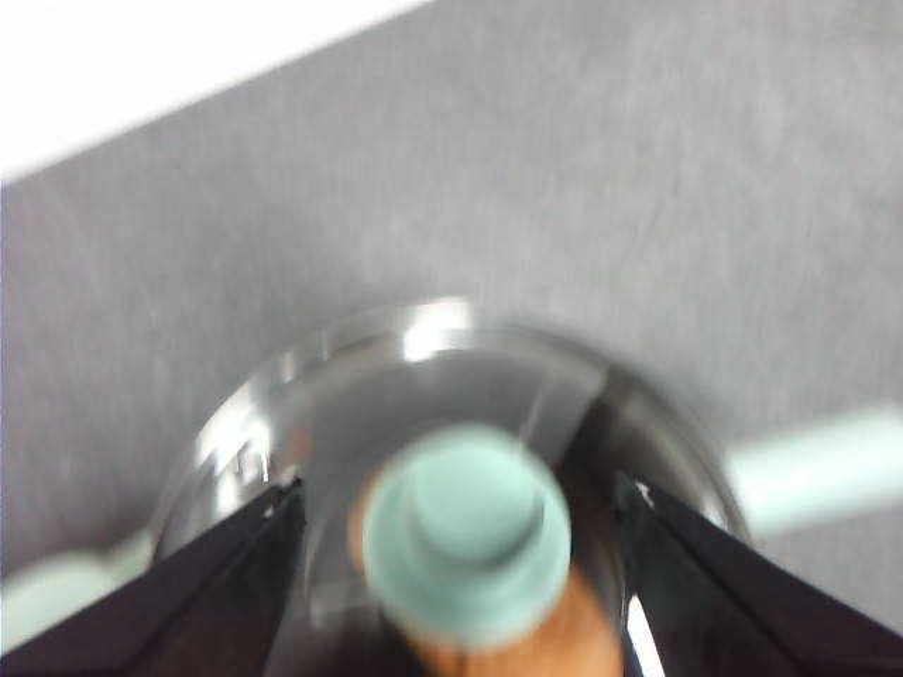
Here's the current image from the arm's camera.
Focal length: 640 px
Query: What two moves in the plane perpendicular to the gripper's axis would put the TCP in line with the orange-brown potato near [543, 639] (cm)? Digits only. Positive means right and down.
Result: [+2.1, +6.5]
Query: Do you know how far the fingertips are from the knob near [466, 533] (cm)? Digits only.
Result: 1.5
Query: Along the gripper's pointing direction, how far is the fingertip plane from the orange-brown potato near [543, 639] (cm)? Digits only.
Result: 2.8
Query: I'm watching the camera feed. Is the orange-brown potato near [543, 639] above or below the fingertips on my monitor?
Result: below
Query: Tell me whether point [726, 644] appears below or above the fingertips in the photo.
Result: below
